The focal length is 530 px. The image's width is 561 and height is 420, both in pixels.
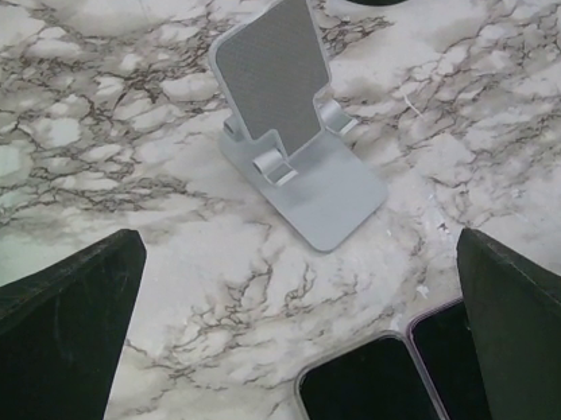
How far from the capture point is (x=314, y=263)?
346 mm

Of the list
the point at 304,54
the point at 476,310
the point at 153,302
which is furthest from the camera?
the point at 153,302

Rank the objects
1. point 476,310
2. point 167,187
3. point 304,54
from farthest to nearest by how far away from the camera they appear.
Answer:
point 167,187 → point 304,54 → point 476,310

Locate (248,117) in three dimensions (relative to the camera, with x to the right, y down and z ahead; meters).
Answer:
(-0.017, -0.050, 0.284)

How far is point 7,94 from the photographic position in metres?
0.37

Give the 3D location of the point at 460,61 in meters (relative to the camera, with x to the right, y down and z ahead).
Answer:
(0.141, -0.117, 0.398)

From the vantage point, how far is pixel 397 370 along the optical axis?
1.041 feet

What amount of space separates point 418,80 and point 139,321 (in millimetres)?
259

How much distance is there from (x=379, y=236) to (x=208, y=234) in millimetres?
113

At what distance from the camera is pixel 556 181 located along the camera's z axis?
37.0 cm

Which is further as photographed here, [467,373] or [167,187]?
[167,187]

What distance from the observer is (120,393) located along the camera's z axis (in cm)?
31.9

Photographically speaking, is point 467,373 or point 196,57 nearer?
point 467,373

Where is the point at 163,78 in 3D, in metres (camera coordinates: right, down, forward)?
(-0.083, -0.095, 0.382)

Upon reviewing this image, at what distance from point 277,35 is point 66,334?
19.9 centimetres

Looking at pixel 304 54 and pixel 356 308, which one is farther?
pixel 356 308

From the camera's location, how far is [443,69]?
39.5 cm

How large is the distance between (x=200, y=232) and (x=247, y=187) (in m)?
0.04

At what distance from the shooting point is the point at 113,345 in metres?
0.13

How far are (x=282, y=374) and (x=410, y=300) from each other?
3.66 inches

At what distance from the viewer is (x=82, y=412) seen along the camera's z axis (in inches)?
4.66

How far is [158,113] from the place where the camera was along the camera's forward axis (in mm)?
374
